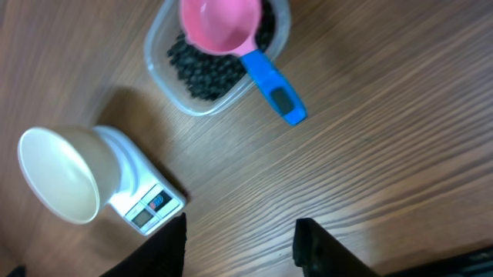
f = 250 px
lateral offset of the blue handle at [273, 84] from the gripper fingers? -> The off-center distance of the blue handle at [273, 84] from the gripper centerline is 2.6 centimeters right.
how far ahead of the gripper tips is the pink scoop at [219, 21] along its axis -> The gripper's remaining advance to be level with the pink scoop at [219, 21] is 20.4 centimeters.
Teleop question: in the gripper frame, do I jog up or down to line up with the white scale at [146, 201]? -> In the end effector's frame, the vertical direction toward the white scale at [146, 201] is down.
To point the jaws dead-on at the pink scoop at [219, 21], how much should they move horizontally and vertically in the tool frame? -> The planar move that aligns the end effector with the pink scoop at [219, 21] is 2.6 centimeters left and 7.4 centimeters up.
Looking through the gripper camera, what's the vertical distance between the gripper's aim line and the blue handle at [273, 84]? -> The gripper-frame vertical offset from the gripper line to the blue handle at [273, 84] comes out to 1.9 centimeters up.
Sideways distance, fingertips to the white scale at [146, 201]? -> Relative to the jaws, the side-to-side position of the white scale at [146, 201] is 18.0 centimeters left.
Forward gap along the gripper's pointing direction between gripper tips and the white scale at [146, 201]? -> Moving straight along its axis, the tool tip reaches the level of the white scale at [146, 201] after 29.3 centimeters.
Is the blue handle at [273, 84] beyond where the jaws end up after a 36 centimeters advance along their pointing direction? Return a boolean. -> False
